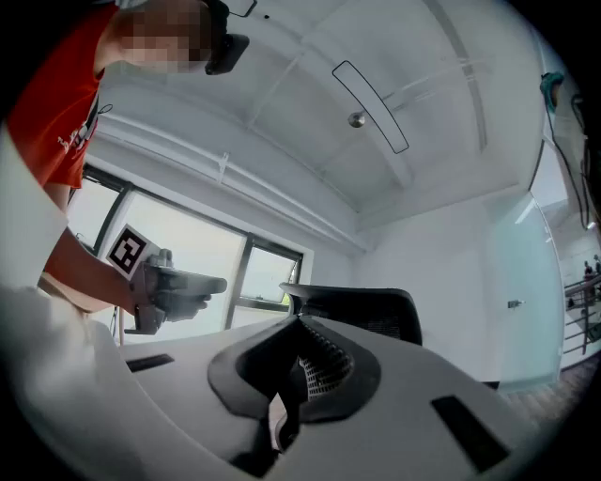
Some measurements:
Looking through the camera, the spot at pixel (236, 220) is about 1.63 m away.
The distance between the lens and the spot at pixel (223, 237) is 1.63 m.
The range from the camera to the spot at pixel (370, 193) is 2.88 m.
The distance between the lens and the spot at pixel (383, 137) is 1.75 m.
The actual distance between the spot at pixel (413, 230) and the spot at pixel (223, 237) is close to 2.90 m.
